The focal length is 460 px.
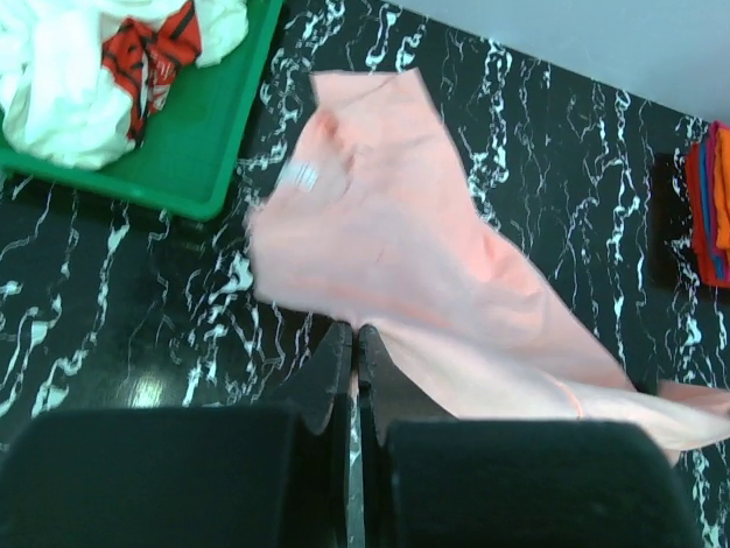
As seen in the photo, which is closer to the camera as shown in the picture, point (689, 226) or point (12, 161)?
point (12, 161)

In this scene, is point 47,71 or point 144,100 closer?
point 47,71

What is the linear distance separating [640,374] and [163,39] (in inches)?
26.44

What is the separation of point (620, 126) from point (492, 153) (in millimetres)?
234

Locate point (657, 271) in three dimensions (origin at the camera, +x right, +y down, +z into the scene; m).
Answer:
(0.405, -0.004, 0.627)

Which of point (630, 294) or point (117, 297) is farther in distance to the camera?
point (630, 294)

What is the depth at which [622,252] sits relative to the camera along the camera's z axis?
617 millimetres

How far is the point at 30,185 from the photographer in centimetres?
43.7

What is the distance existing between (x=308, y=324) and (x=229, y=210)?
14.8 cm

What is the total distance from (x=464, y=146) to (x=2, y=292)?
1.724 feet

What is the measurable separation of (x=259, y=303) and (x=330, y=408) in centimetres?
40.7

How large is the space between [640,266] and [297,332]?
0.477 metres

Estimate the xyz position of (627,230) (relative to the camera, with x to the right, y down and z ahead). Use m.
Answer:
(0.366, -0.061, 0.629)

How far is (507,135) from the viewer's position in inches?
24.01

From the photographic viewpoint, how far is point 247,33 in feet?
1.730

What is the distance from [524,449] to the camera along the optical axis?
3.3cm

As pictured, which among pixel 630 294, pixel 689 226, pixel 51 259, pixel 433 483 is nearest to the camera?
pixel 433 483

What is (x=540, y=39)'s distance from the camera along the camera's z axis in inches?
24.77

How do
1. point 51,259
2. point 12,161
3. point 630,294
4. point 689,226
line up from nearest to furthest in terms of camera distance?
1. point 12,161
2. point 51,259
3. point 630,294
4. point 689,226

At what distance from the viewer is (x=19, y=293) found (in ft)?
1.359

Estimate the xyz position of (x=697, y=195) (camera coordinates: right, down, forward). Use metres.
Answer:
(0.486, -0.115, 0.659)

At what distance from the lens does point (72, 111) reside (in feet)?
1.323

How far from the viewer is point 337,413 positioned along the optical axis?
0.254 ft
